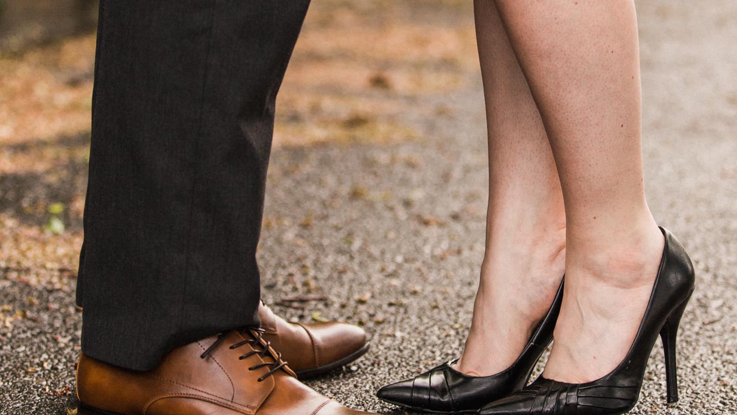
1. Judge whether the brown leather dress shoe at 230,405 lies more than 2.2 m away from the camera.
Nope.
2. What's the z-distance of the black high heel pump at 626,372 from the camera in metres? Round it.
1.10
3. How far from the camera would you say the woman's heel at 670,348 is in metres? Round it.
1.13
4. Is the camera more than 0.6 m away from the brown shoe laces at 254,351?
Yep.
